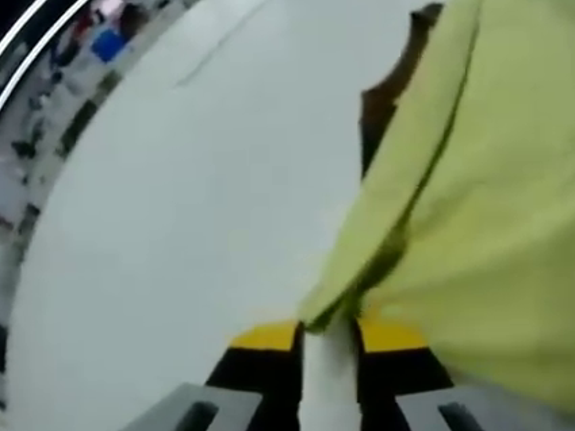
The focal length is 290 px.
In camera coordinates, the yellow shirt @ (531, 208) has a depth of 3.9 in.
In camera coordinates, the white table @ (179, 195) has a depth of 9.9 in.
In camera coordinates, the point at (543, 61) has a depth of 4.6 in.
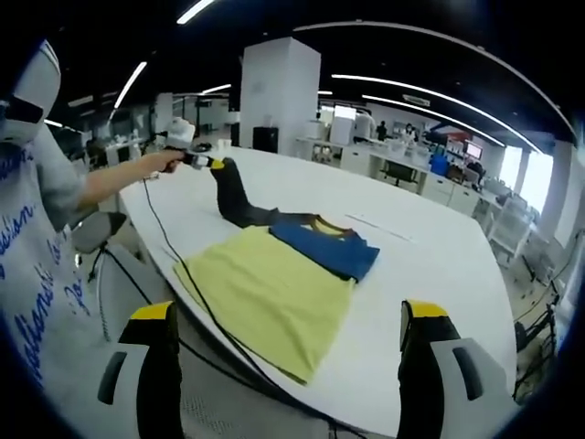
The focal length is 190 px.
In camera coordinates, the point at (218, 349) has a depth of 10.5 in.
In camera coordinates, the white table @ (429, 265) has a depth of 17.5 in.
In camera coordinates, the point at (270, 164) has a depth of 47.5 in.
